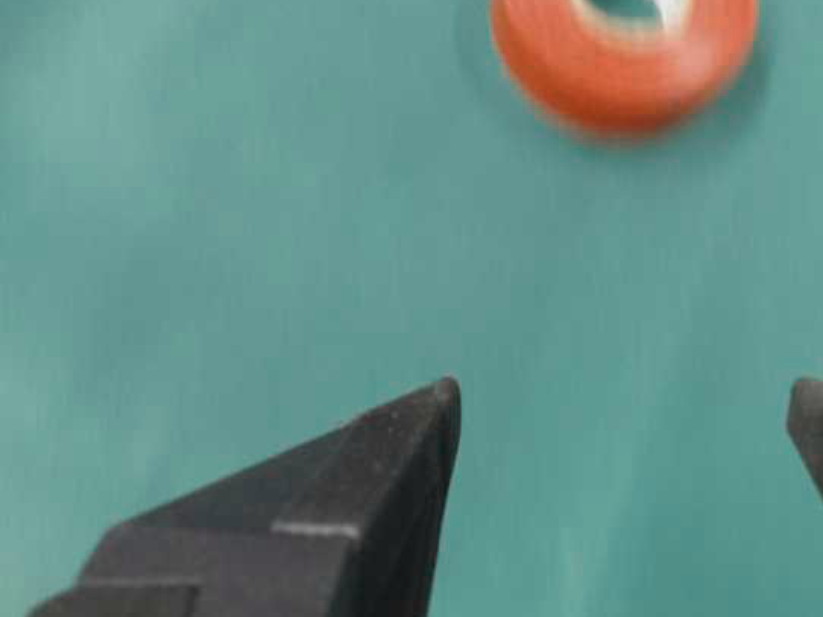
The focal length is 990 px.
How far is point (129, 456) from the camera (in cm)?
24.0
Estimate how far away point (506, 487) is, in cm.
25.0
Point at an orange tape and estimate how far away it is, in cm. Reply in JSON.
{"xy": [623, 44], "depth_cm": 26.7}
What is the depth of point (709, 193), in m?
0.28
